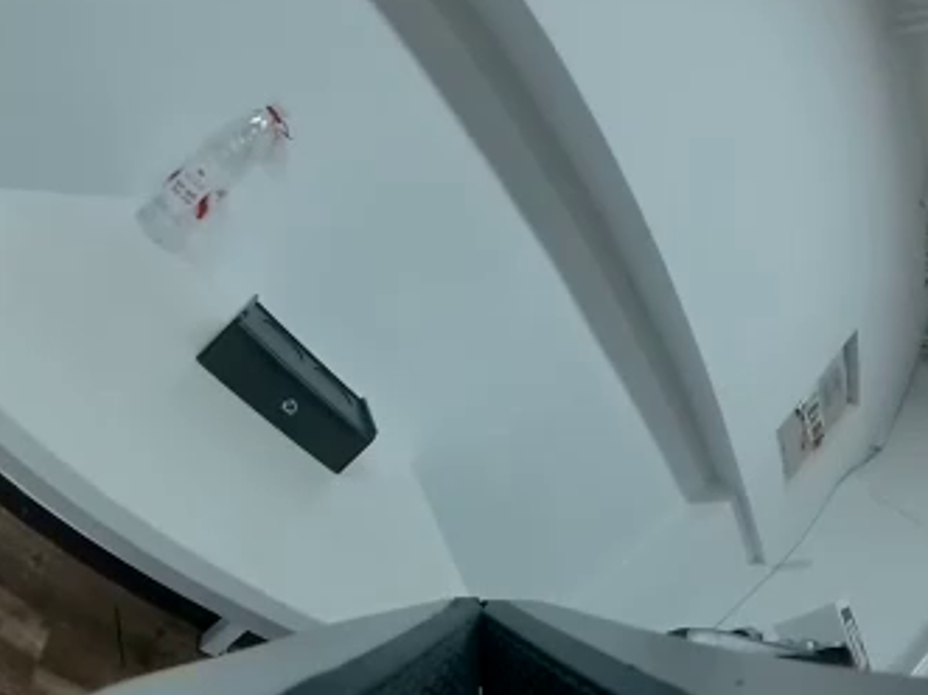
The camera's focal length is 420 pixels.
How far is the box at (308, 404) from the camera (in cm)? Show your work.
Physical size ≈ 23.4 cm
Edge pixels: (223, 329), (362, 451)
Size in pixels = √((362 - 223)² + (451 - 329)²) = 185 px
Distance = focal length · physical size / size in pixels = 420 · 23.4 / 185 = 53.1 cm
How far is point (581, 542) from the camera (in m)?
1.318
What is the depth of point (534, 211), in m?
0.851
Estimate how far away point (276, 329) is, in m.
0.555
